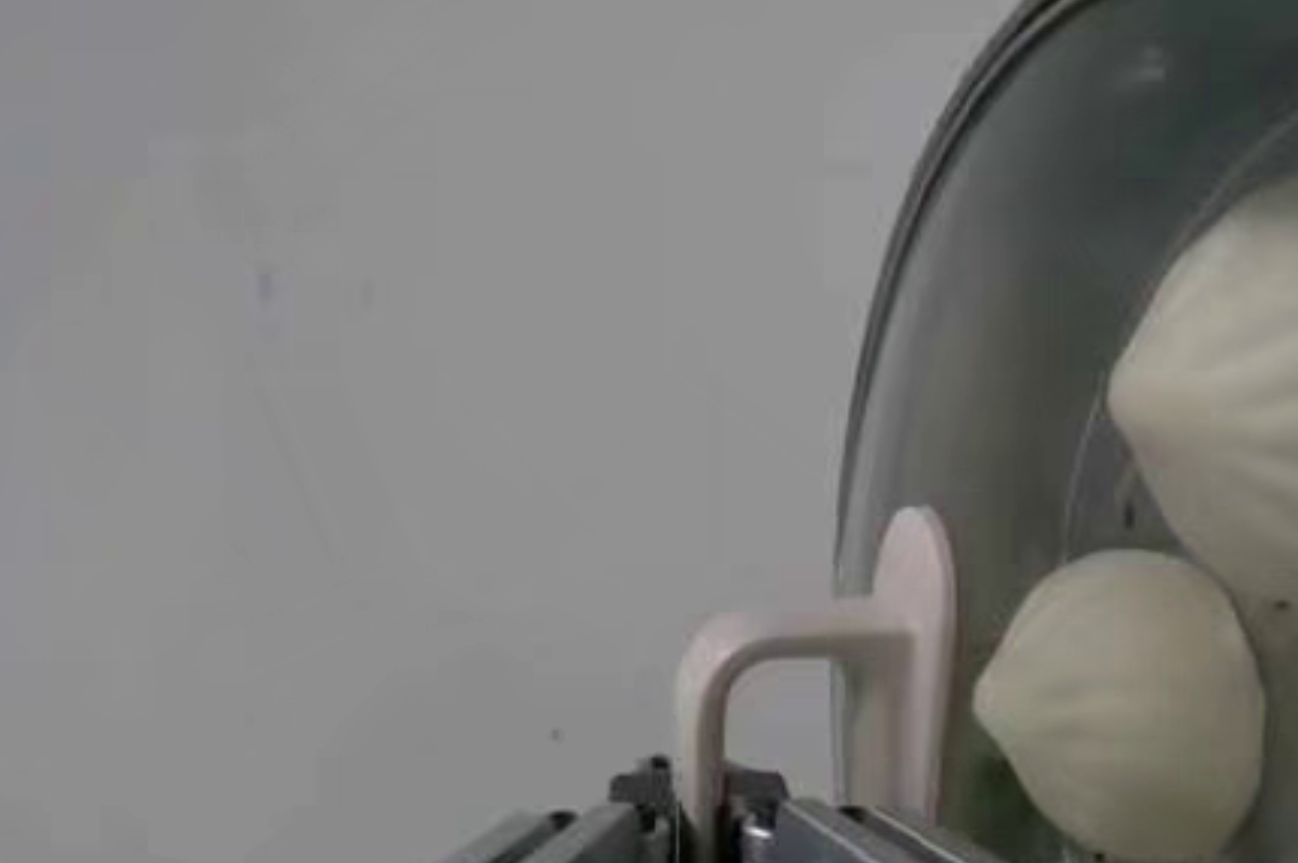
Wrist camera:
(1) From this vantage point, how far off is the baozi at x=1118, y=701? Roughly is fine. Answer in a sentence.
Solution: That's 0.22 meters.
(2) How much jaw opening does the baozi at x=1118, y=701 require? Roughly is fine. Tell me briefly.
Solution: roughly 0.06 meters
